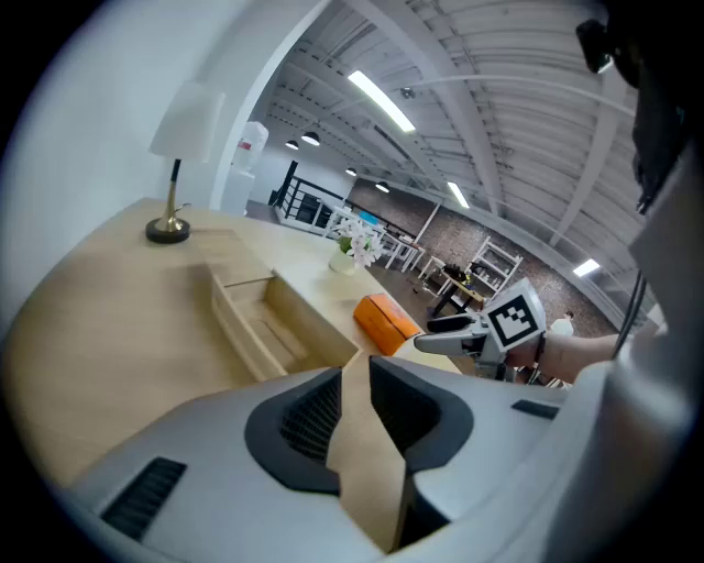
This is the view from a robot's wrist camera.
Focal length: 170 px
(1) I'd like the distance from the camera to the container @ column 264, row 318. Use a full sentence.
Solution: The container @ column 264, row 318 lies at roughly 28.5 cm from the camera.
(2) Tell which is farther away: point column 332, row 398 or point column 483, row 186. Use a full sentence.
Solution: In this photo, of point column 332, row 398 and point column 483, row 186, the more distant one is point column 483, row 186.
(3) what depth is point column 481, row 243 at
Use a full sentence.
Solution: The estimated depth of point column 481, row 243 from the camera is 391.1 cm.
